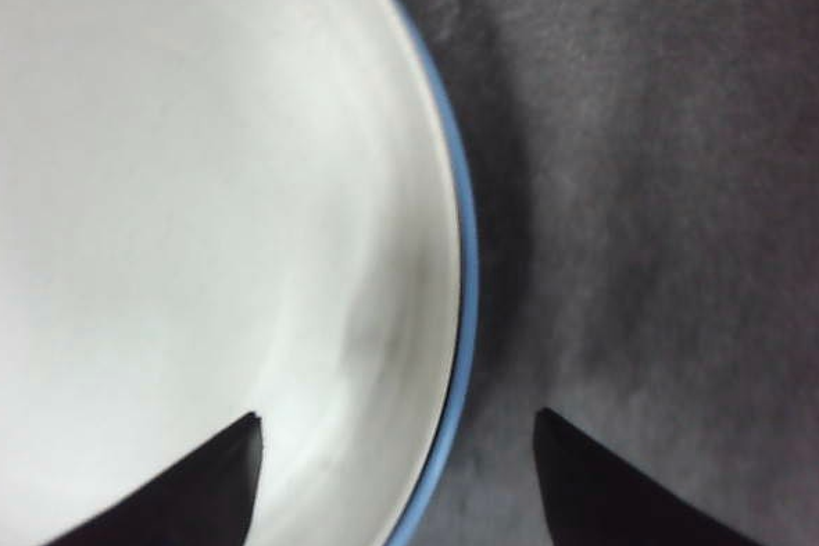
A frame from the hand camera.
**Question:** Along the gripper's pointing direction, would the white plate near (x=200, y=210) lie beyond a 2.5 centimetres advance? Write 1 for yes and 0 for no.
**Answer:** 1

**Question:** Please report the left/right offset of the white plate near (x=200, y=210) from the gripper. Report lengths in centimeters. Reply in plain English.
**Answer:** My estimate is 5.3 centimetres to the left.

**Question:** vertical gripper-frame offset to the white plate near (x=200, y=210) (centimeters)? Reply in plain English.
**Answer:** I'd say 3.0 centimetres up.

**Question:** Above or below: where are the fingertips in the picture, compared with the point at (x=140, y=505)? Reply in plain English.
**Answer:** The fingertips appear above the point at (x=140, y=505) in the picture.

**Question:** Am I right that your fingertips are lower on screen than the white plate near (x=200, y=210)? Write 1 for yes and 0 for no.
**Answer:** 1.

